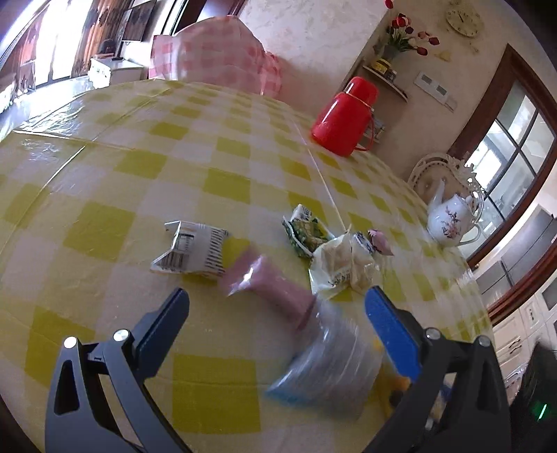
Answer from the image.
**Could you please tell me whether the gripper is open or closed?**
It is open.

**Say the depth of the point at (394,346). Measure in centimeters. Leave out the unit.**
6.9

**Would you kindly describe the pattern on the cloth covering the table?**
It has a checked pattern in yellowish and greenish tones.

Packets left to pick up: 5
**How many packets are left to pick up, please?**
5 packets

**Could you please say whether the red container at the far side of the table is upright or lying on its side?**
It is upright.

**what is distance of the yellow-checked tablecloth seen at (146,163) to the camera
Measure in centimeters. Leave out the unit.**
21.4

